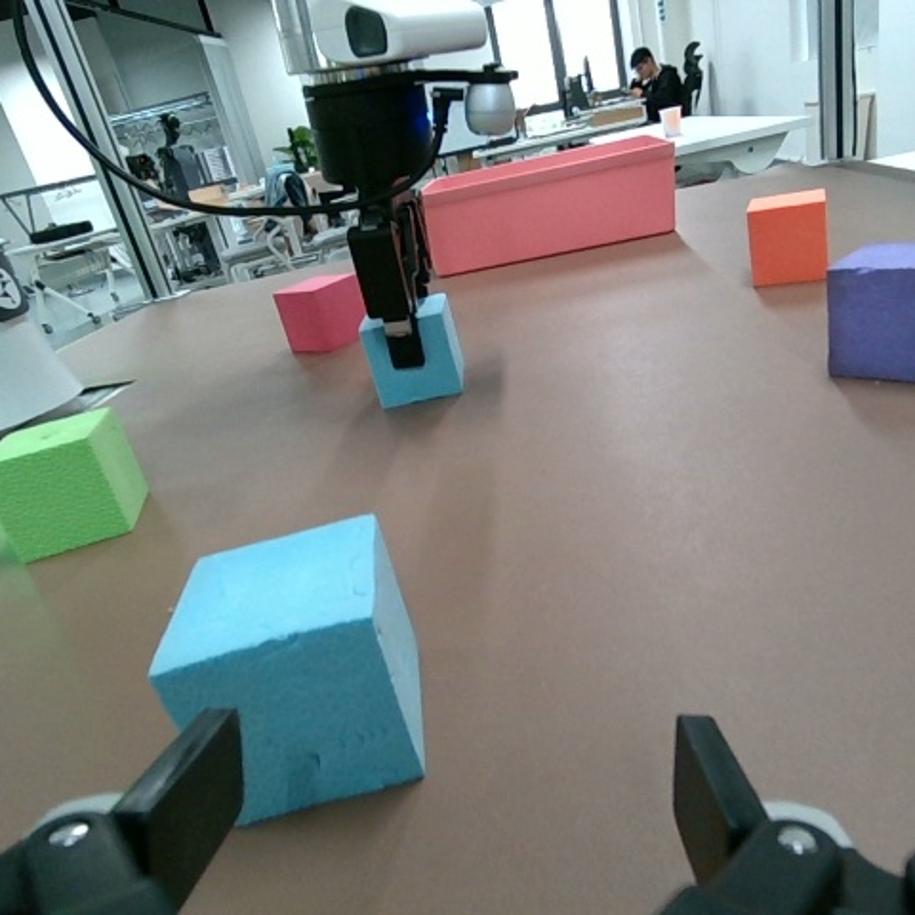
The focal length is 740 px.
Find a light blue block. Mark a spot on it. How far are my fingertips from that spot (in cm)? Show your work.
Where the fingertips would meet: at (465, 729), depth ≈ 16.4 cm
Light blue block: at (290, 633), depth ≈ 19.2 cm
Ahead = object depth − fingertip depth = 19.2 − 16.4 = 2.8 cm
Right of the fingertips ≈ -4.7 cm
Down from the fingertips ≈ -1.5 cm
Total distance = √(ahead² + right² + down²) = √(2.8² + (-4.7)² + (-1.5)²) = 5.7 cm
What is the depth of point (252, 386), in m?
0.650
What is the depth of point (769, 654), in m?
0.233
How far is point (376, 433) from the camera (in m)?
0.484
